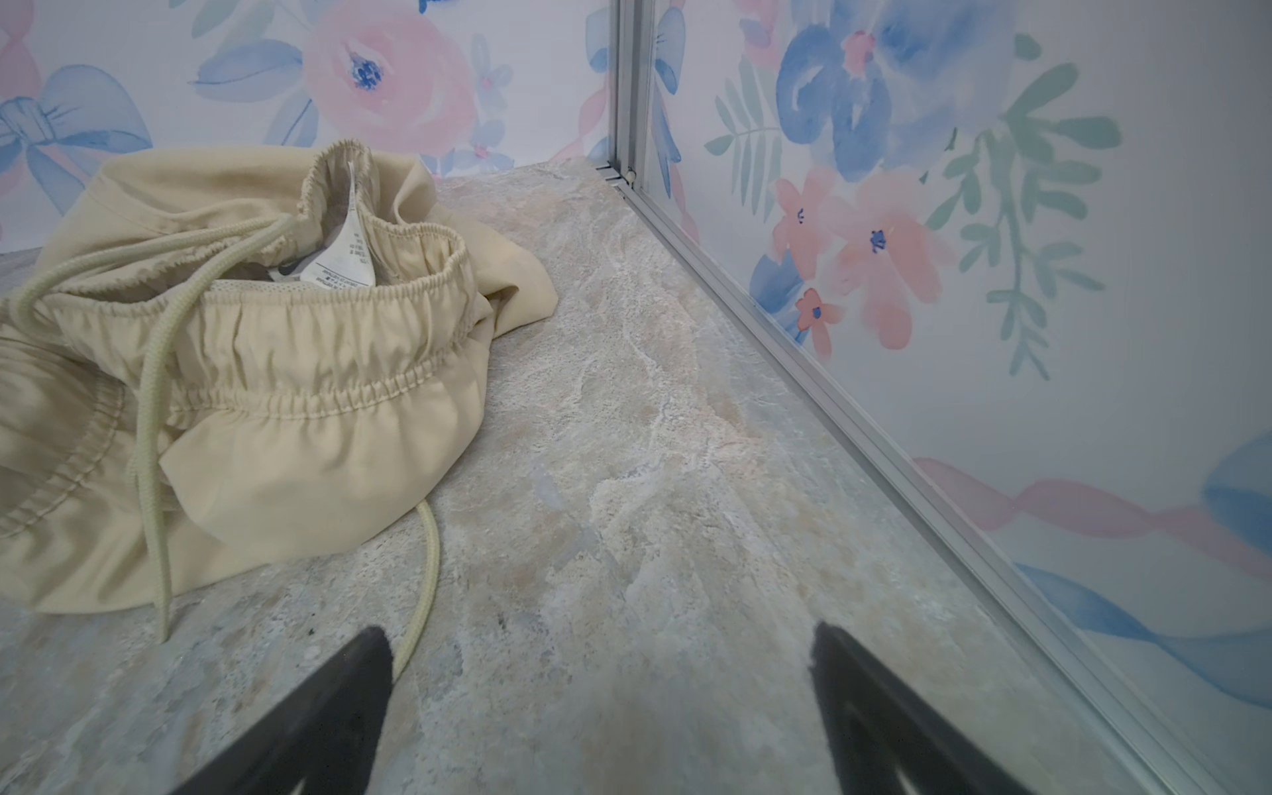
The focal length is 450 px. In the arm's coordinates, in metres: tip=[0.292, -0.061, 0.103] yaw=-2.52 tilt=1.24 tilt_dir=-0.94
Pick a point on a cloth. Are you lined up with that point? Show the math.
Cloth: pixel (324, 401)
Spot straight below the gripper: (600, 737)
Gap right in the image ~ -0.104 m
Gap up in the image ~ 0.087 m
Image right, in the arm's axes = (cos(yaw), sin(yaw)) = (cos(-2.52), sin(-2.52)) = (-0.813, -0.582)
Image up, in the arm's axes = (-sin(yaw), cos(yaw)) = (0.582, -0.813)
Move = gap right * image right + gap up * image up = -0.104 * (-0.813, -0.582) + 0.087 * (0.582, -0.813) = (0.135, -0.010) m
New position = tip + move = (0.292, -0.061) + (0.135, -0.010) = (0.427, -0.071) m
Distance to move = sqrt(0.135**2 + (-0.010)**2) = 0.135 m
Lined up (within 0.02 m)? 0.135 >= 0.02, so no
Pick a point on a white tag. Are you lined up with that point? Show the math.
White tag: pixel (342, 266)
Spot straight below the gripper: (600, 737)
Gap right in the image ~ -0.133 m
Gap up in the image ~ 0.178 m
Image right, in the arm's axes = (cos(yaw), sin(yaw)) = (cos(-2.52), sin(-2.52)) = (-0.813, -0.582)
Image up, in the arm's axes = (-sin(yaw), cos(yaw)) = (0.582, -0.813)
Move = gap right * image right + gap up * image up = -0.133 * (-0.813, -0.582) + 0.178 * (0.582, -0.813) = (0.212, -0.067) m
New position = tip + move = (0.292, -0.061) + (0.212, -0.067) = (0.504, -0.128) m
Distance to move = sqrt(0.212**2 + (-0.067)**2) = 0.222 m
Lined up (within 0.02 m)? 0.222 >= 0.02, so no
